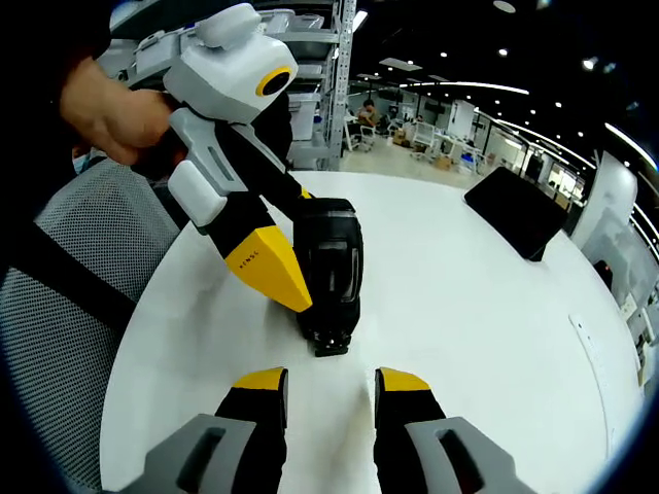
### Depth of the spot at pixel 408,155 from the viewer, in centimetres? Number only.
373.1

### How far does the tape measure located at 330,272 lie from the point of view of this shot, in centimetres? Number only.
13.1

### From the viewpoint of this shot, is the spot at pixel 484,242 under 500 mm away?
yep

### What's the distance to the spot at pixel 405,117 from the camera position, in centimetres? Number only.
443.3

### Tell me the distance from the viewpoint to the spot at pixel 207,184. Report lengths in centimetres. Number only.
8.0

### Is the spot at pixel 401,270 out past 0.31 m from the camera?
nope

